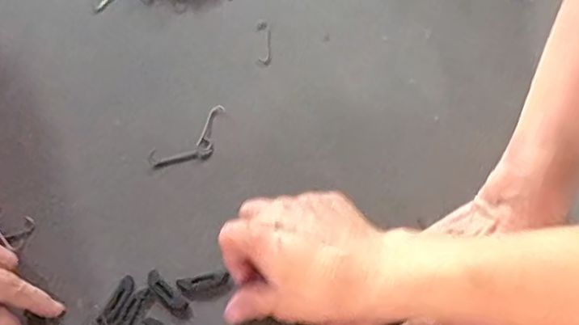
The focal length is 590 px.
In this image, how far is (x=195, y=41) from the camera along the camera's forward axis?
19.43 inches

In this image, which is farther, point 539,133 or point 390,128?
point 390,128

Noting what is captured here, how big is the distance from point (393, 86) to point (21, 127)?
287mm

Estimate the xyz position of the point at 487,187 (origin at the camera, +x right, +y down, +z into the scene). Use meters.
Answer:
(0.134, 0.017, 0.403)

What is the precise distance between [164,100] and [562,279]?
314 mm

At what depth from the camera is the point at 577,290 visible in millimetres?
269

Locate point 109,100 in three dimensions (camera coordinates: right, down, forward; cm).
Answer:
(-14.0, -4.8, 46.0)

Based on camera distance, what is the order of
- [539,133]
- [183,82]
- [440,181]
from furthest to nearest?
[183,82] → [440,181] → [539,133]

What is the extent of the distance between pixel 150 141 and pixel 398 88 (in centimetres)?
19.8

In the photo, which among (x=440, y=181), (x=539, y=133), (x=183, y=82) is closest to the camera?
(x=539, y=133)

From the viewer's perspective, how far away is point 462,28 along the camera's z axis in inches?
19.34

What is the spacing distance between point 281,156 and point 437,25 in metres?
0.179

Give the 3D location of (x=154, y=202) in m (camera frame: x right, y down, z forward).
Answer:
(-0.098, 0.029, 0.428)

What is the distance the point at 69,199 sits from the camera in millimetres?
423

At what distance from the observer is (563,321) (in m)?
0.278

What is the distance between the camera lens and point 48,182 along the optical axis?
1.399 ft

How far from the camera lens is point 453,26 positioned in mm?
496

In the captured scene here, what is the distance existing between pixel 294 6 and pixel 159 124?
161mm

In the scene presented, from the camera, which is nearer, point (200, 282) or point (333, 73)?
point (200, 282)

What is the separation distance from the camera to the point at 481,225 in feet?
1.291

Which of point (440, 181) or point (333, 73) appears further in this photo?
point (333, 73)

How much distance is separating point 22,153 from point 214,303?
18.3 centimetres

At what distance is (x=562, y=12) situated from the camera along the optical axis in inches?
14.85
